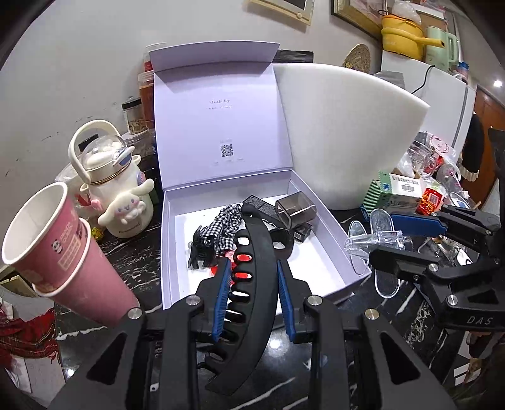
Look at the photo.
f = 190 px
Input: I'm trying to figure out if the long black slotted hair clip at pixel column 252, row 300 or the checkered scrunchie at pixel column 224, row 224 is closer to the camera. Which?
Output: The long black slotted hair clip.
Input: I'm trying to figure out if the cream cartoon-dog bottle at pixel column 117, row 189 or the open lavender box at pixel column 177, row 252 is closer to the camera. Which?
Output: The cream cartoon-dog bottle.
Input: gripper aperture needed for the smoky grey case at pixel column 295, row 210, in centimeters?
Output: 5.3 cm.
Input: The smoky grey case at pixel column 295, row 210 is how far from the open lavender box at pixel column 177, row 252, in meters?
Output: 0.180 m.
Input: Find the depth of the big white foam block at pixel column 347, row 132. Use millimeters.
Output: 254 mm.
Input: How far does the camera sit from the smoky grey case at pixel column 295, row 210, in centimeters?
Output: 25.8 cm.
